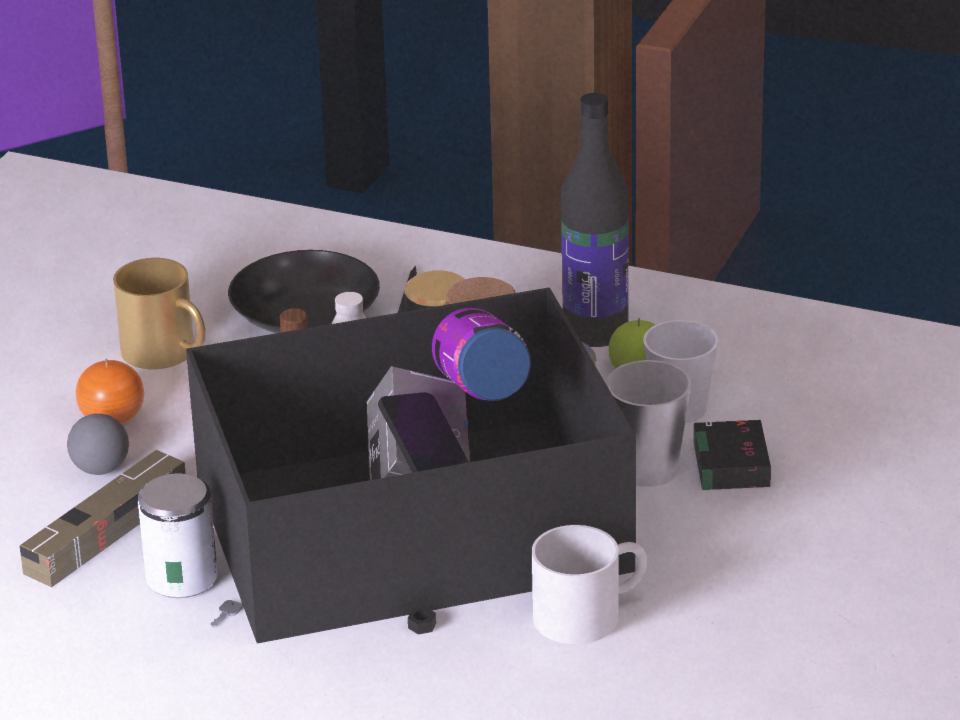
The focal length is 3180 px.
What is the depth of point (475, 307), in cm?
341.7
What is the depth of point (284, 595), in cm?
317.6
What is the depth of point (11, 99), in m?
4.649
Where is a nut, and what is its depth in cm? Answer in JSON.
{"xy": [421, 620], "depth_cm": 320.1}
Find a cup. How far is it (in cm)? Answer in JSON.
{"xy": [653, 415], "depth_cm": 334.8}
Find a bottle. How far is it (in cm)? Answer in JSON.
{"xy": [595, 232], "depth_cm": 356.6}
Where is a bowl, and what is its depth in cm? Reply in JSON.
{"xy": [300, 286], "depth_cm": 376.4}
